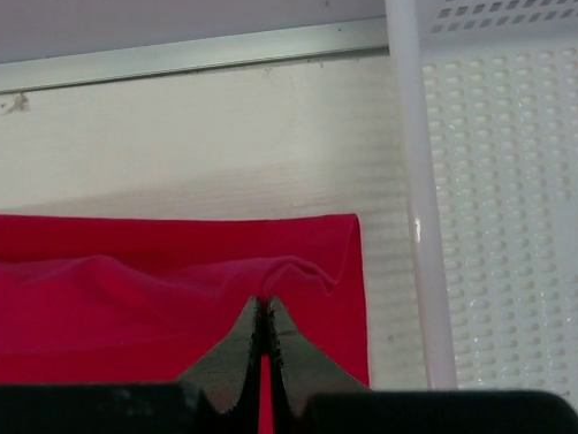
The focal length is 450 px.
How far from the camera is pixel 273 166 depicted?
0.31 meters

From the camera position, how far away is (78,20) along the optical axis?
0.27 m

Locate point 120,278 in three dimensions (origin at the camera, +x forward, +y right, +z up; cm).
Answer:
(27.9, -10.6, -3.8)

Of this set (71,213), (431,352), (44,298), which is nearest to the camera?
(431,352)

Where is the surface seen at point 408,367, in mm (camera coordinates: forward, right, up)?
(305, 81, -103)

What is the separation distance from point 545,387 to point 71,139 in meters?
0.36

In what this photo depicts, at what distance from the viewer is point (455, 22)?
29.0cm

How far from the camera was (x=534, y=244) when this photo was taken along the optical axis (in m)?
0.31

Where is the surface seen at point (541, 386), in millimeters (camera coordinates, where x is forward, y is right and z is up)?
(304, 171, -114)

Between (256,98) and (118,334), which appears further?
(256,98)

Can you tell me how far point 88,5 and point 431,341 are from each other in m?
0.26

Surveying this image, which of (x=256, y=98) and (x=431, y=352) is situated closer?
(x=431, y=352)

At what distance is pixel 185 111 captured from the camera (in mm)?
307

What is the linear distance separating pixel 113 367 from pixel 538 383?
11.21 inches

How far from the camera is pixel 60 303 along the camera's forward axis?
27.8 cm

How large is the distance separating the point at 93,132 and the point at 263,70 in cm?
12.2

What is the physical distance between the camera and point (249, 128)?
1.010 ft

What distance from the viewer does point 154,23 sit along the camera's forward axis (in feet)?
0.94

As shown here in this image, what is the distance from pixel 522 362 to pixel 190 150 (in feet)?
0.87

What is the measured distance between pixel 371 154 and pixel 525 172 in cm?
10.4

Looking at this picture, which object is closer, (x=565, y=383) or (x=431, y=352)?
(x=431, y=352)

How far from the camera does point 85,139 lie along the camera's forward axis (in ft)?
0.99

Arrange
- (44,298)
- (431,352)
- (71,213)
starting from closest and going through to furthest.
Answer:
(431,352) < (44,298) < (71,213)
